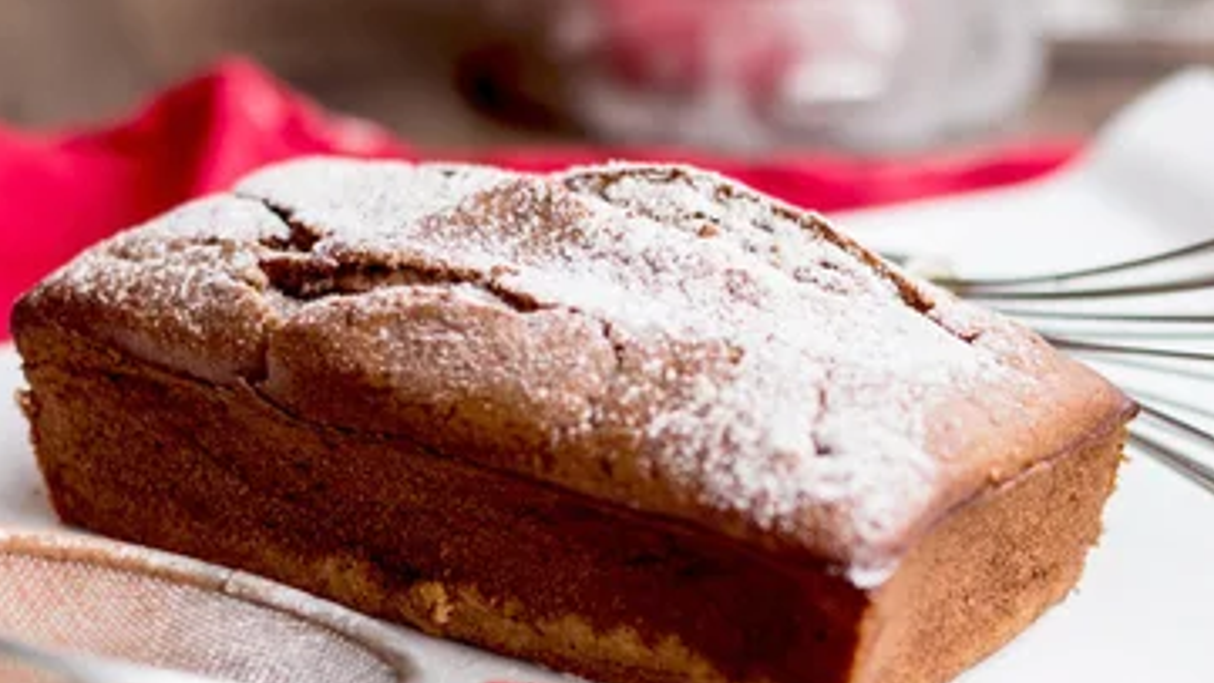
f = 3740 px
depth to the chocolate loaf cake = 0.54 m
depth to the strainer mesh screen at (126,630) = 0.54 m
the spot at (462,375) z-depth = 0.55 m
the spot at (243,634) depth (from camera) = 0.54 m
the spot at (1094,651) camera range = 0.58 m
